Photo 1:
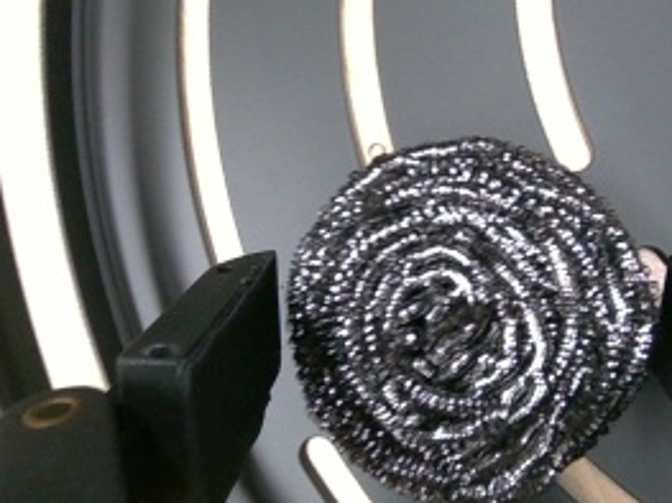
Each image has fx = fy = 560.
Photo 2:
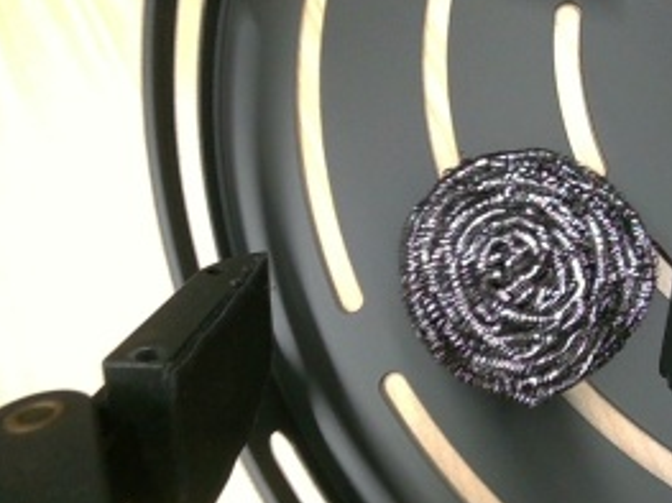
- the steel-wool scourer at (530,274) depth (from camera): 0.121 m
